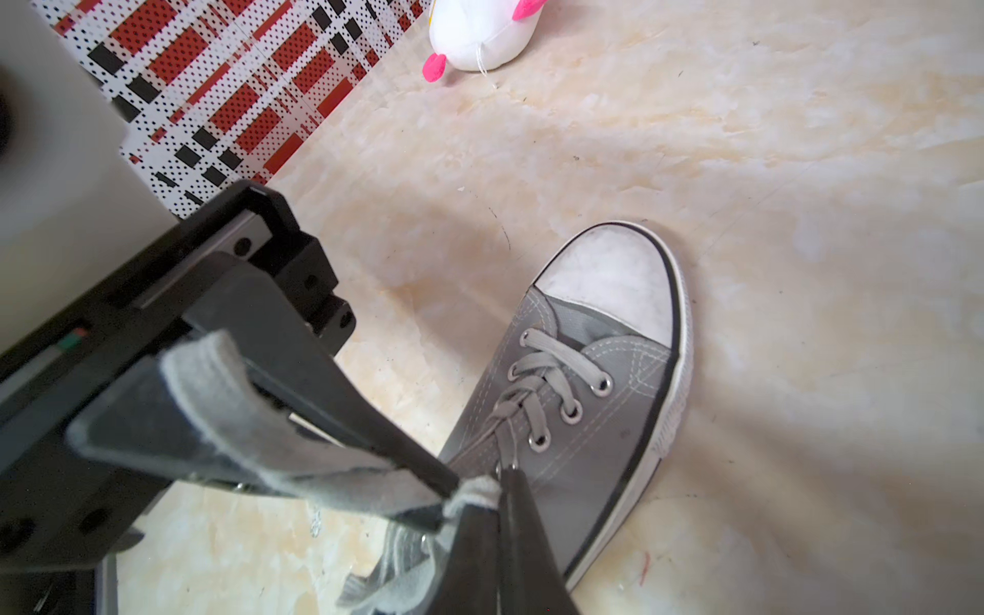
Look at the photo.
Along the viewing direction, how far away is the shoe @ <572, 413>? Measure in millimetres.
142 millimetres

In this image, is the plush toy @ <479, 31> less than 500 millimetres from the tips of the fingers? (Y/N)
Y

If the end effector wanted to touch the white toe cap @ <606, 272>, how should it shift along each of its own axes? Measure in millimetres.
Right: 53 millimetres, then up: 25 millimetres, then forward: 94 millimetres

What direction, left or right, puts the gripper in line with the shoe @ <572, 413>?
Right

